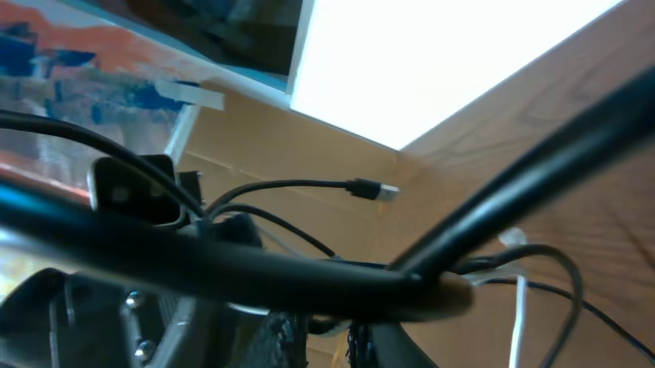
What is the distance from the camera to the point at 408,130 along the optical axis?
33.93 inches

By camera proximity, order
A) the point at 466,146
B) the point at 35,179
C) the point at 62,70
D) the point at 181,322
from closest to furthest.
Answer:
the point at 181,322
the point at 466,146
the point at 35,179
the point at 62,70

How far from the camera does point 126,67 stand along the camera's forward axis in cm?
92.1

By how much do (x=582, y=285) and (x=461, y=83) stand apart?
421 millimetres

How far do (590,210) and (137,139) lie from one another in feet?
3.169

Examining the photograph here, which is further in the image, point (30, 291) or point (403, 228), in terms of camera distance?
point (403, 228)

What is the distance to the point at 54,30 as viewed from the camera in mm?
909

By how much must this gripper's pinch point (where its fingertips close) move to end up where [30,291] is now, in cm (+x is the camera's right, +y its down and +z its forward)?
(-17.4, 3.0, 10.0)

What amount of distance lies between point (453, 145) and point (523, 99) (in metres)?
0.178

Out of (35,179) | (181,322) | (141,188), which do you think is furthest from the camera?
(35,179)

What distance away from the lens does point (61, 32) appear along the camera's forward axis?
91.1cm

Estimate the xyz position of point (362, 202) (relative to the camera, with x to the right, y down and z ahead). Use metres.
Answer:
(0.110, 0.060, 0.958)

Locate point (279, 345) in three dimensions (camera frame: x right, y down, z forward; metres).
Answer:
(-0.008, 0.029, 0.059)

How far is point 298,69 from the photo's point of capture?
786 mm

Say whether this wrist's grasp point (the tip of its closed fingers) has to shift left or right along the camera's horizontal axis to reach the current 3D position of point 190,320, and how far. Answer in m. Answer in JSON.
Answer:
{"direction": "left", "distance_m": 0.041}

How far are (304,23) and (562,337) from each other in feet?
2.032

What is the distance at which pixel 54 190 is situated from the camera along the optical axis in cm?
83.7

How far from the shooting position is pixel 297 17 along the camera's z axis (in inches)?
27.72

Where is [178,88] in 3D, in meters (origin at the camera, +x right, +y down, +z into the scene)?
(-0.414, -0.266, 0.938)

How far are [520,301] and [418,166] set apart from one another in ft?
1.577

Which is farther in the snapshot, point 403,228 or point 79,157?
point 79,157

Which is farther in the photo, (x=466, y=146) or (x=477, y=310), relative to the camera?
(x=466, y=146)

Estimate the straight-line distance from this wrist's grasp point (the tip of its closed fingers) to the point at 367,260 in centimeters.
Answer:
84.9

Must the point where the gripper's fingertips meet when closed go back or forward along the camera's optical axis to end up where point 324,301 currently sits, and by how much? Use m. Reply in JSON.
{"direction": "back", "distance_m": 0.017}

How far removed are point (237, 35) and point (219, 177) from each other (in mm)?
384

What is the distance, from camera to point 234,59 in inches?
38.50

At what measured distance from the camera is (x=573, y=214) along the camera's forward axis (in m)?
0.347
